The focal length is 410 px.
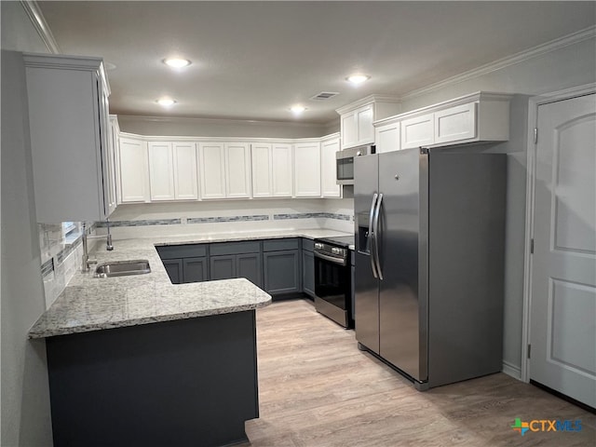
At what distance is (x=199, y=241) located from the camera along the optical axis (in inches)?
196

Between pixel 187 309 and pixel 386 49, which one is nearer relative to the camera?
pixel 187 309

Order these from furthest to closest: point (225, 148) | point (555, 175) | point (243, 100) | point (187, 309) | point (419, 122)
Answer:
point (225, 148) > point (243, 100) > point (419, 122) > point (555, 175) > point (187, 309)

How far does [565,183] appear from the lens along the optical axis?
9.05 feet

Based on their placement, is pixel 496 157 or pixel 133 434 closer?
pixel 133 434

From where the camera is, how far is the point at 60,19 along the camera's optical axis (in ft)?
7.43

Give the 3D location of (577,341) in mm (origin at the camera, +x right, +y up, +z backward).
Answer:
(1879, -791, -2738)

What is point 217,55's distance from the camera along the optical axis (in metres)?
2.89

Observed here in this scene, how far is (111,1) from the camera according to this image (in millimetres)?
2057

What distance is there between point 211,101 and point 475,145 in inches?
105

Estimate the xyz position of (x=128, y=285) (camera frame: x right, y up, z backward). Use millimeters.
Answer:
(-1110, -404, -2664)

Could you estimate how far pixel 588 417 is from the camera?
8.57ft

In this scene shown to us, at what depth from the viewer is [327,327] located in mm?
4438

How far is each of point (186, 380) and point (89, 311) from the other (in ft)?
2.04

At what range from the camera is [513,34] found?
2621 millimetres

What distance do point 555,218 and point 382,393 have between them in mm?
1741

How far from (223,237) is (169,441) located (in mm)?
3183

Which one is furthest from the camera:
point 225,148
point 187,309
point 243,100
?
point 225,148

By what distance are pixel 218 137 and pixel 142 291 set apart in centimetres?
341

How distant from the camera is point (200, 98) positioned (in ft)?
13.9

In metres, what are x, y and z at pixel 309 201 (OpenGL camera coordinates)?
(0.18, 0.33, -6.17)

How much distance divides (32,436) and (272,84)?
10.1ft

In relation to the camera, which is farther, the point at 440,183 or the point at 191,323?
the point at 440,183
